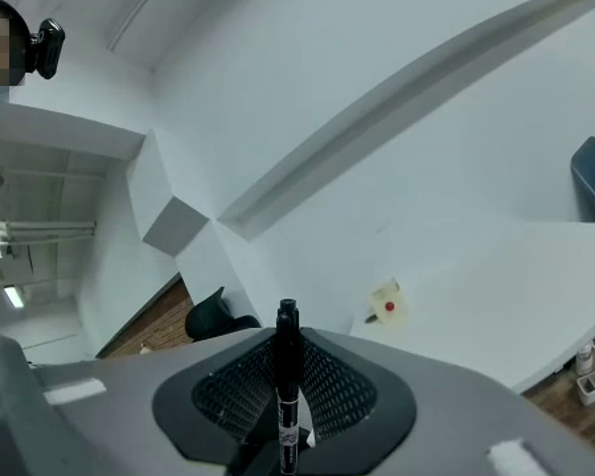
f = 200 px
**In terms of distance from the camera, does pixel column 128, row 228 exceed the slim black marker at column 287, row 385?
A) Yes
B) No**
A)

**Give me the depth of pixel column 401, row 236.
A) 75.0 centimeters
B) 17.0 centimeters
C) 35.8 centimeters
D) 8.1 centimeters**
A)

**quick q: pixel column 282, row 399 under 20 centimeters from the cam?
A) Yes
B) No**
A)

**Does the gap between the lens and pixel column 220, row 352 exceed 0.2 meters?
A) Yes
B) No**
B)

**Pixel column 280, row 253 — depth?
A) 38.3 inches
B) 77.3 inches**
A)

